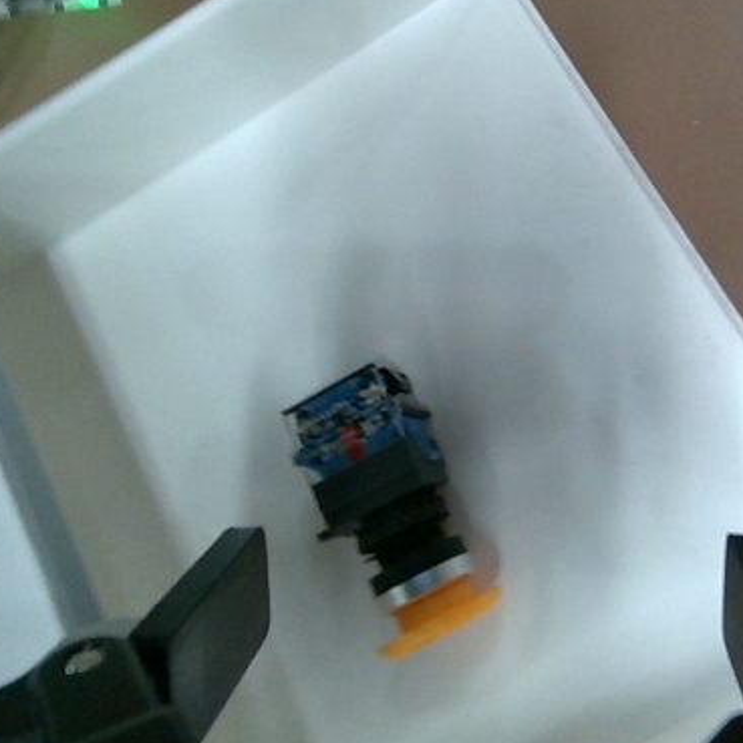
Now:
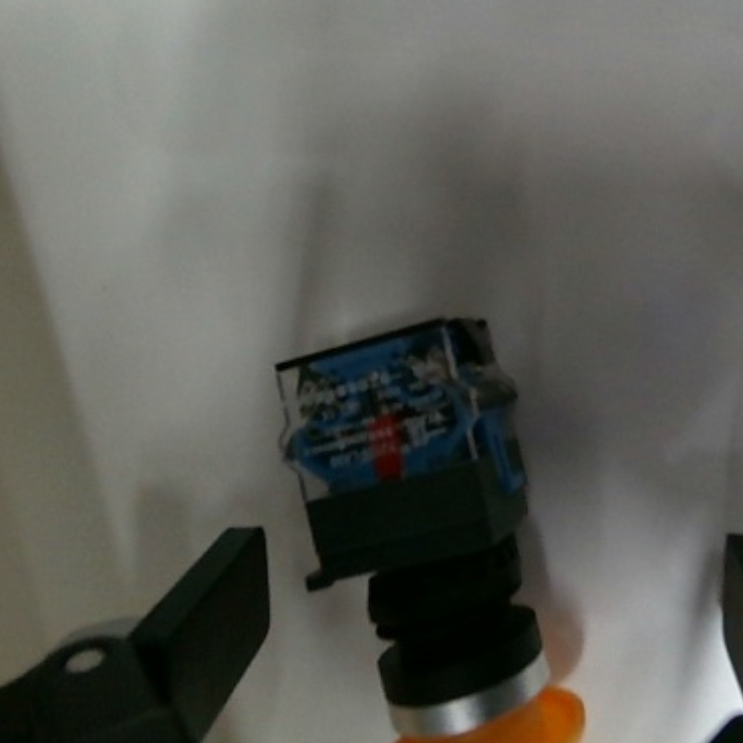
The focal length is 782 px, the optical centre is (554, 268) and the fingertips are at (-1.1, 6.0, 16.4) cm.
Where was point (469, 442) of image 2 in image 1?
[398, 428]
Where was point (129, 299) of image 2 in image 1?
[182, 411]
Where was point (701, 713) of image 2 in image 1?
[570, 575]
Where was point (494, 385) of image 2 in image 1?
[414, 408]
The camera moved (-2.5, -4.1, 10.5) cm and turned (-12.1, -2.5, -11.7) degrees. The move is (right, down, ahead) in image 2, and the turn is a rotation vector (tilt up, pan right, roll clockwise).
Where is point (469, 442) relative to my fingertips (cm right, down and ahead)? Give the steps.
Same point in image 1: (398, 428)
Lens distortion: small
Corrected for the turn = (398, 428) rotated by (12.1, 2.5, 11.7) degrees = (423, 231)
Parallax in y = 231 − 442 = -211 px
Pixels from centre = 231 − 268 = -37 px
Depth = (focal length × move down − pixels from centre × move ahead) / parallax = (782 × (-4.1) − (-37) × 10.5) / (-211) = (-3206.2 − (-388.5)) / (-211) = -2817.7 / (-211) = 13.4 cm
Right of the camera = (x − centre x) × depth / focal length = (469 − 554) × 13.4 / 782 = -1.5 cm
Down from the camera = (y − centre y) × depth / focal length = (442 − 268) × 13.4 / 782 = 3.0 cm
From the fingertips = (right, down, depth) − fingertips = (-1.5, 3.0, 13.4) − (-1.1, 6.0, 16.4) = (-0.4, -3.0, -3.0) cm
Between the fingers? no
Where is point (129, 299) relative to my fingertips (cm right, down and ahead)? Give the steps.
Same point in image 1: (182, 411)
Lens distortion: small
Corrected for the turn = (182, 411) rotated by (12.1, 2.5, 11.7) degrees = (221, 172)
Parallax in y = 172 − 299 = -127 px
Pixels from centre = 172 − 268 = -96 px
Depth = (focal length × move down − pixels from centre × move ahead) / parallax = (782 × (-4.1) − (-96) × 10.5) / (-127) = (-3206.2 − (-1008)) / (-127) = -2198.2 / (-127) = 17.3 cm
Right of the camera = (x − centre x) × depth / focal length = (129 − 554) × 17.3 / 782 = -9.4 cm
Down from the camera = (y − centre y) × depth / focal length = (299 − 268) × 17.3 / 782 = 0.7 cm
From the fingertips = (right, down, depth) − fingertips = (-9.4, 0.7, 17.3) − (-1.1, 6.0, 16.4) = (-8.3, -5.3, 0.9) cm
Between the fingers? no
